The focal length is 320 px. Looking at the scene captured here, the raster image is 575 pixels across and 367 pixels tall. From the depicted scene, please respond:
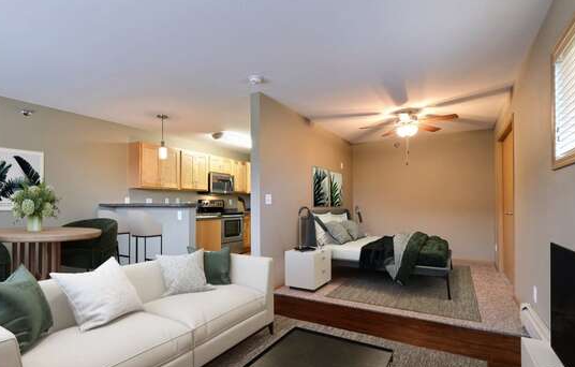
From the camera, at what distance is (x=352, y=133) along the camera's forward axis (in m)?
6.44

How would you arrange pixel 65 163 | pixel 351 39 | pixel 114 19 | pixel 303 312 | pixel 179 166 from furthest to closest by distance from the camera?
pixel 179 166
pixel 65 163
pixel 303 312
pixel 351 39
pixel 114 19

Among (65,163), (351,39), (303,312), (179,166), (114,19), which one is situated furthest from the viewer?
(179,166)

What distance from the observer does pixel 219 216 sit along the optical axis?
588cm

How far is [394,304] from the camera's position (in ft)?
12.0

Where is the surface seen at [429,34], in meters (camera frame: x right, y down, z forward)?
(1.17, -1.23, 2.79)

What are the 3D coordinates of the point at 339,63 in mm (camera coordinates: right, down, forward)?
(508, -1184, 3267)

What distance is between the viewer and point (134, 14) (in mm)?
2334

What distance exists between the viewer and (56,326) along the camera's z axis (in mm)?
1750

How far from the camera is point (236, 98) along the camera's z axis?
4184 millimetres

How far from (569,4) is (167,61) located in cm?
306

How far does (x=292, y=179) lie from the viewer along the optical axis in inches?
188

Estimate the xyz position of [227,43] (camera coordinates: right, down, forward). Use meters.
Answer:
(-0.53, -1.21, 2.80)

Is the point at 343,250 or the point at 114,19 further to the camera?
the point at 343,250

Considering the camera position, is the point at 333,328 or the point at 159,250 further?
the point at 159,250

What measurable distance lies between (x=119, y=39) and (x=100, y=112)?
240cm

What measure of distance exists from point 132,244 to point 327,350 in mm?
3968

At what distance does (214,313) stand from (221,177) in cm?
517

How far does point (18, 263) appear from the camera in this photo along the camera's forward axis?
330 cm

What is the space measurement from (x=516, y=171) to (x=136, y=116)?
5.11 m

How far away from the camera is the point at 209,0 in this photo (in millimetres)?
2225

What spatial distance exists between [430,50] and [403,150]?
4.22 metres

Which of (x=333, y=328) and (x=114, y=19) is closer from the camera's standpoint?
(x=114, y=19)
